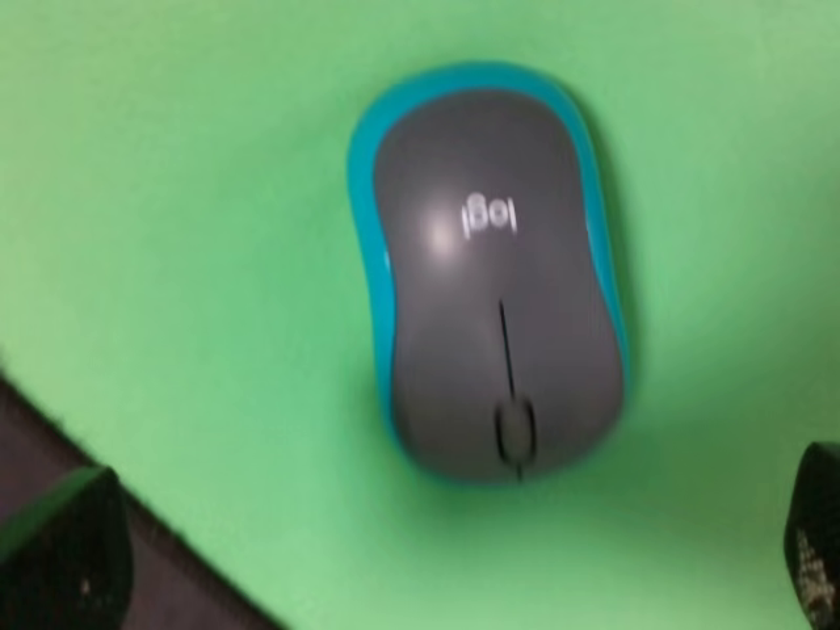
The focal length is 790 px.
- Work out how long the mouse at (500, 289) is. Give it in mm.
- 95mm
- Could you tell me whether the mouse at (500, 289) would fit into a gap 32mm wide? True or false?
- false
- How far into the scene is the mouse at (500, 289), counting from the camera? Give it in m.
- 0.164m
